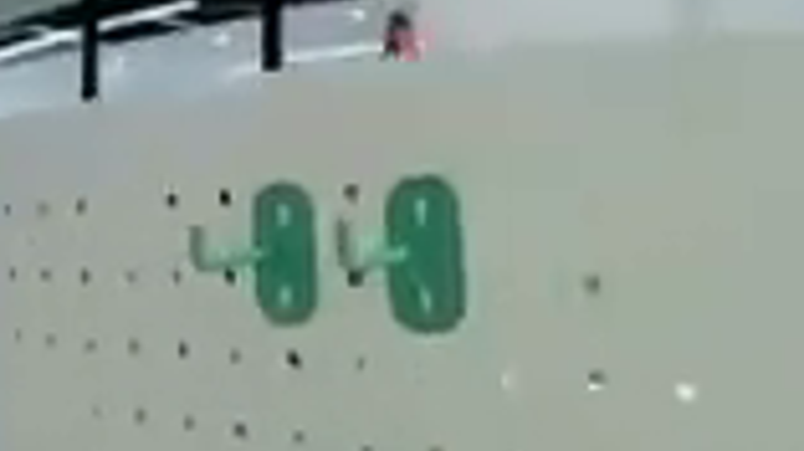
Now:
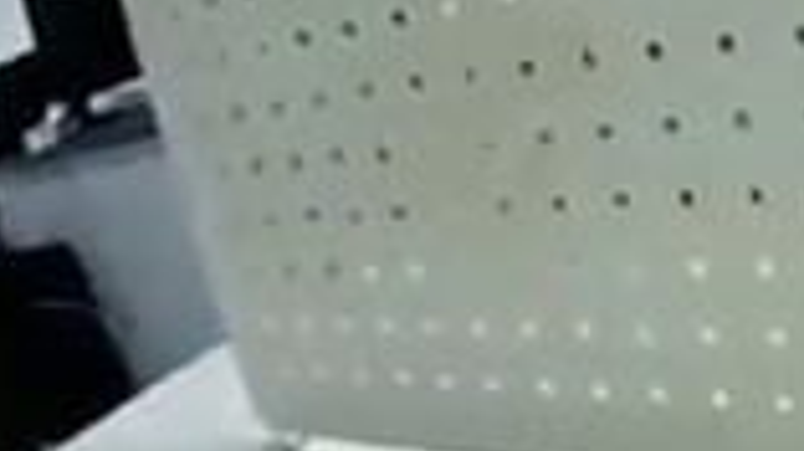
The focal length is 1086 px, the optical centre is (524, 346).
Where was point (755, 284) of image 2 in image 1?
out of view
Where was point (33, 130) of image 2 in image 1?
out of view
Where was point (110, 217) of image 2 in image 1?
out of view
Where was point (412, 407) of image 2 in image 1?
out of view
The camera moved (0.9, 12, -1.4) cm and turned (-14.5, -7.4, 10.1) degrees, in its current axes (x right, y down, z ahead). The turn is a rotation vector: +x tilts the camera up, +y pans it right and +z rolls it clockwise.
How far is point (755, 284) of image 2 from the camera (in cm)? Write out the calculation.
Match in image 1: out of view, so can't triangulate
Depth by eye ≈ 36.7 cm
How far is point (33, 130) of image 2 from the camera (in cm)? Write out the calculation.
Match in image 1: out of view, so can't triangulate
Depth by eye ≈ 267.3 cm
